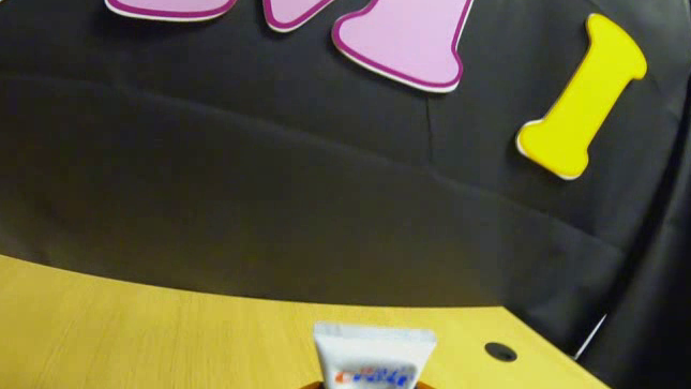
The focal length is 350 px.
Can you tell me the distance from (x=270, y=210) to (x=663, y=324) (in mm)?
786

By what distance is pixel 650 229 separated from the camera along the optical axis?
0.52 m

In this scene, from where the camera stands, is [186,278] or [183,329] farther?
[186,278]

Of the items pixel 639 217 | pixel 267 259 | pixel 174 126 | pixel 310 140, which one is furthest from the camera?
pixel 639 217

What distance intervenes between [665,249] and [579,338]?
30.2 cm

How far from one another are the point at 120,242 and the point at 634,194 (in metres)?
0.88

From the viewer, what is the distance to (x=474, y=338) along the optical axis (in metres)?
0.44

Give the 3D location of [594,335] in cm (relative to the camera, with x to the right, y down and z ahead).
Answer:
(53.1, 32.9, 53.3)

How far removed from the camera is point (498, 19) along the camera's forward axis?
32.7cm

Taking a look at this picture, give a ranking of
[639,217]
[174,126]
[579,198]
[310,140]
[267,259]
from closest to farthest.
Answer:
[174,126]
[310,140]
[267,259]
[579,198]
[639,217]

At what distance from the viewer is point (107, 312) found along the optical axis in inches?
11.73

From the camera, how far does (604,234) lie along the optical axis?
552 mm

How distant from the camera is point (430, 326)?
0.45 meters

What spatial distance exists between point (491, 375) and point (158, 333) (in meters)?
0.40

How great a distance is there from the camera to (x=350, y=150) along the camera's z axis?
14.03 inches

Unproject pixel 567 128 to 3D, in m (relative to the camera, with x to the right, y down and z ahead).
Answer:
(0.318, -0.122, 0.419)

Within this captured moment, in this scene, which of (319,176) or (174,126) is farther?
(319,176)

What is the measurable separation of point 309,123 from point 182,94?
0.420 ft

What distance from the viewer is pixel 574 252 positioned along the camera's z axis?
545mm

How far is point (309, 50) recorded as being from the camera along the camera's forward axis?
29.8 cm

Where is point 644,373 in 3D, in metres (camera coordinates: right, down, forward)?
(0.623, 0.403, 0.413)

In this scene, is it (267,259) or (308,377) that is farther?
(267,259)

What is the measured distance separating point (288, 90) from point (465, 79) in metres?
0.20
